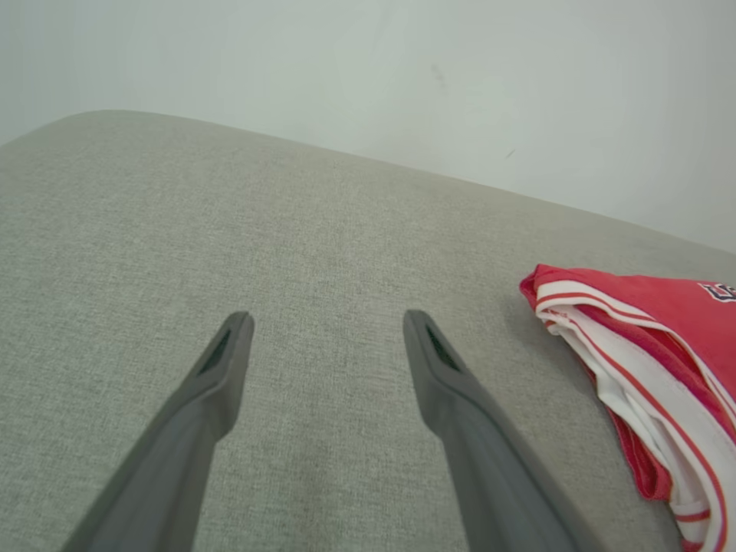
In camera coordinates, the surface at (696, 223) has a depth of 0.740 meters.
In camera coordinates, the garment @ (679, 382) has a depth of 0.198 meters.
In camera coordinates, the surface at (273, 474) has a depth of 0.149 meters.
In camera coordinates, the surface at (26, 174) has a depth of 0.250 meters.
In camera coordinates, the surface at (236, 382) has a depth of 0.083 meters.
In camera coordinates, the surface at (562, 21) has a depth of 0.526 meters.
